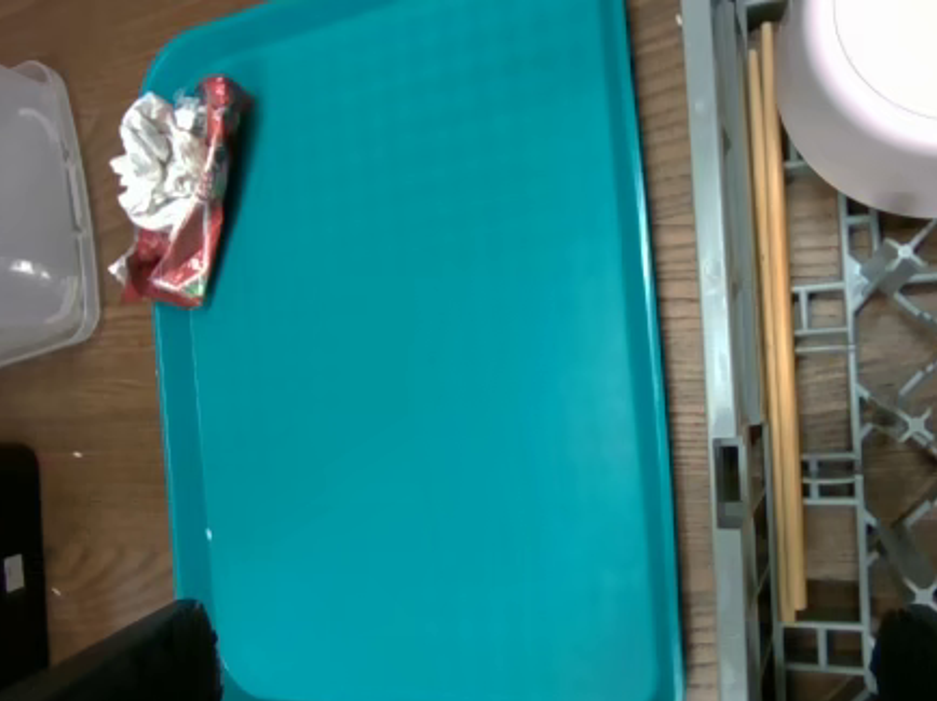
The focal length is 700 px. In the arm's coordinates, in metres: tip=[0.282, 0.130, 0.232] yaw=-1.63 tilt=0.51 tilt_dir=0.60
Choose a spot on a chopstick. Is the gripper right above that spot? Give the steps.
Chopstick: pixel (784, 421)
Spot straight below the gripper: (717, 444)
Gap right in the image ≈ 0.029 m
Gap up in the image ≈ 0.014 m
Image right, in the arm's axes = (cos(yaw), sin(yaw)) = (cos(-1.63), sin(-1.63)) = (-0.059, -0.998)
Image up, in the arm's axes = (-sin(yaw), cos(yaw)) = (0.998, -0.059)
Move = gap right · image right + gap up · image up = 0.029 · (-0.059, -0.998) + 0.014 · (0.998, -0.059) = (0.012, -0.030) m
Goal = tip + move = (0.282, 0.130) + (0.012, -0.030) = (0.294, 0.100) m
Distance to move = √(0.012² + (-0.030)²) = 0.032 m
Lined up (within 0.02 m)? 0.032 ≥ 0.02, so no
